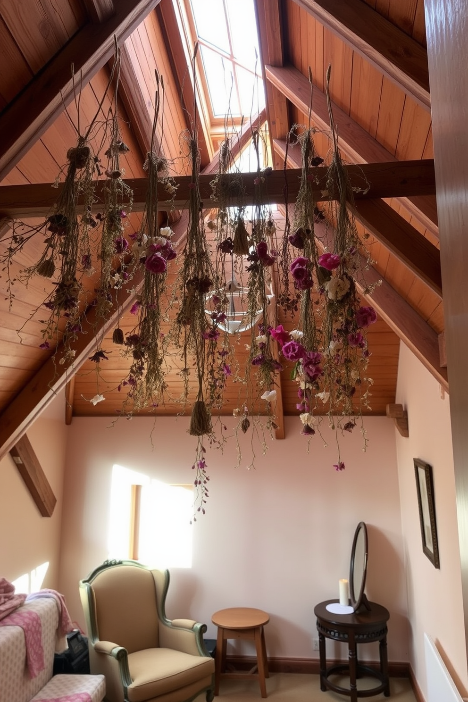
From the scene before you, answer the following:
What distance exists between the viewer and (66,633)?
356 centimetres

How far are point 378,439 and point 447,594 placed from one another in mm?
1786

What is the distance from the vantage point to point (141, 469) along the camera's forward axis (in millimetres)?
4781

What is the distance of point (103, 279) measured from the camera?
4.12 feet

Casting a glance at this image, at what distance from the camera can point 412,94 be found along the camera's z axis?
58.1 inches

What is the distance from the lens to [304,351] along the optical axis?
1.14 m

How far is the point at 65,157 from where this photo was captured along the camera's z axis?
2.28 m

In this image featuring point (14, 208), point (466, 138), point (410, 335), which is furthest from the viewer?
point (410, 335)

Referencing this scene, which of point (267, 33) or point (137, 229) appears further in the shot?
point (137, 229)

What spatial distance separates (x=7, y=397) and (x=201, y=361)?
7.64 ft

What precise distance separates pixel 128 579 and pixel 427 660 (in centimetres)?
224

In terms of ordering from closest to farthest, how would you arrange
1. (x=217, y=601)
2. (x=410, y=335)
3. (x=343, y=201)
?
(x=343, y=201) < (x=410, y=335) < (x=217, y=601)

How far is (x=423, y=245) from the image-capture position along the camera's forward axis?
1.66 m

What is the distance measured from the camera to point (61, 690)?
3.15 meters

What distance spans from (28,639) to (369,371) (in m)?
3.16

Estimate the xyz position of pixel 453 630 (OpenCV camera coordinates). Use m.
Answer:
(1.20, 1.53, 2.79)

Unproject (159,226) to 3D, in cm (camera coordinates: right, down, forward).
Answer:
(-47, -78, 319)

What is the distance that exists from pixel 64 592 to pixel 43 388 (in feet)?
8.17

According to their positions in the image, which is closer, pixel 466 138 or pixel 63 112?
pixel 466 138

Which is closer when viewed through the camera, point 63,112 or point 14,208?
point 14,208

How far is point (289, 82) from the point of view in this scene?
2.23m

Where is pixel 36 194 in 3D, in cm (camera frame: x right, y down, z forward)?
(-64, -50, 164)

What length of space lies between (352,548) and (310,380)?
3.68 meters
